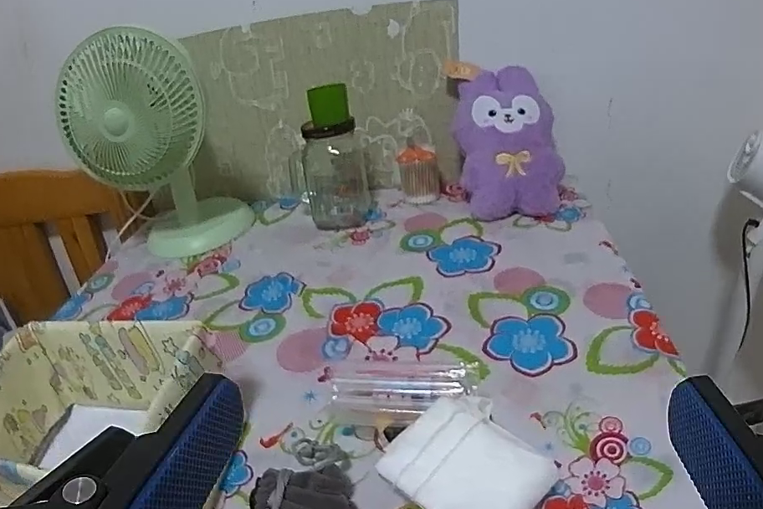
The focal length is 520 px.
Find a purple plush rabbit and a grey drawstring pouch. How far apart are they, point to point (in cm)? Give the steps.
Purple plush rabbit: at (509, 146), depth ≈ 65.6 cm
Grey drawstring pouch: at (304, 497), depth ≈ 27.0 cm
Gap across the image ≈ 31.4 cm
Depth gap = 65.6 - 27.0 = 38.6 cm
Distance = sqrt(gap across the image^2 + depth gap^2) = sqrt(31.4^2 + 38.6^2) = 49.8 cm
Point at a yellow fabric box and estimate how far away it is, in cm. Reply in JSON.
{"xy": [66, 397], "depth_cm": 35.1}
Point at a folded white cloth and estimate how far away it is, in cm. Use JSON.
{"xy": [468, 476], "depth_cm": 26.5}
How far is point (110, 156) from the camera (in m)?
0.53
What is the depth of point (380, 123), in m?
0.77
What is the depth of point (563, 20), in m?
0.70
